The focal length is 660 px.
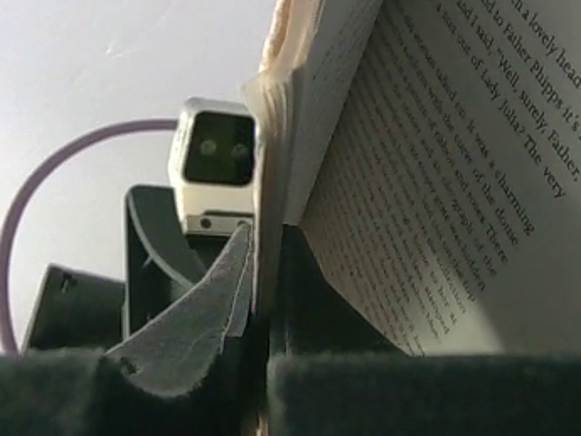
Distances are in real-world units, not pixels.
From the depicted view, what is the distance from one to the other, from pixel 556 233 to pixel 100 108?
0.561 meters

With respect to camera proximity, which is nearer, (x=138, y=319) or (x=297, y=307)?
(x=297, y=307)

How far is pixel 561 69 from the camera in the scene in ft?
0.340

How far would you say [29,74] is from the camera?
59.2cm

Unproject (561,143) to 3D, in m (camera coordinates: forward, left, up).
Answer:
(0.107, -0.045, 0.012)

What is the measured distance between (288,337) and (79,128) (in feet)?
1.919

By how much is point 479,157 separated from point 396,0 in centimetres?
3.9

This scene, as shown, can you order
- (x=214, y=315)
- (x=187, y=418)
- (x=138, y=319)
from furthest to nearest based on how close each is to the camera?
(x=138, y=319) > (x=214, y=315) > (x=187, y=418)

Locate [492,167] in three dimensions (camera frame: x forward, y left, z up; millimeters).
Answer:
(124, -38, 10)

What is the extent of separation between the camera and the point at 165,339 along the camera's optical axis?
86mm

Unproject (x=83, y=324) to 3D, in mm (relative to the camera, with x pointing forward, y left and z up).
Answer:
(359, 110, -56)

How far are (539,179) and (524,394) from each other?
0.088m

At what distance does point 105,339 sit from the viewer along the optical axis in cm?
36.5

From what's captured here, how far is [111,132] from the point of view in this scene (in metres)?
0.628

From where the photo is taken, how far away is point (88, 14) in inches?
22.25

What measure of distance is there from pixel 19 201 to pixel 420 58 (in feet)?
1.975

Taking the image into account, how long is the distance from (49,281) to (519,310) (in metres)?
0.290

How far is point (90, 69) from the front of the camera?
594mm

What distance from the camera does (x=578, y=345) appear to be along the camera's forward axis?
11.7cm

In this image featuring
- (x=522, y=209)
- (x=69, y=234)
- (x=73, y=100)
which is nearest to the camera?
(x=522, y=209)

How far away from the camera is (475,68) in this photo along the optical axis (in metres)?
0.121

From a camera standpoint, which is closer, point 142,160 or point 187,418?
point 187,418
